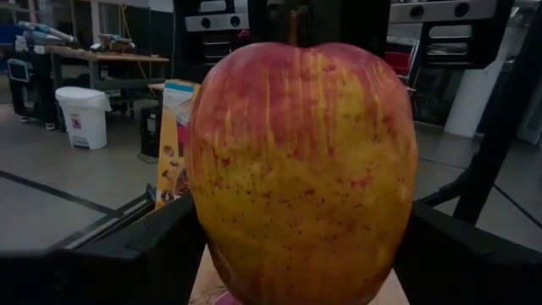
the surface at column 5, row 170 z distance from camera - 2499 mm
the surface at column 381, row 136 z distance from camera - 68 mm
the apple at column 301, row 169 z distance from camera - 66 mm
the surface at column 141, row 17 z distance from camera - 4516 mm
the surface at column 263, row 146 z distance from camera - 66 mm
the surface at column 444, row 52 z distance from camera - 157 mm
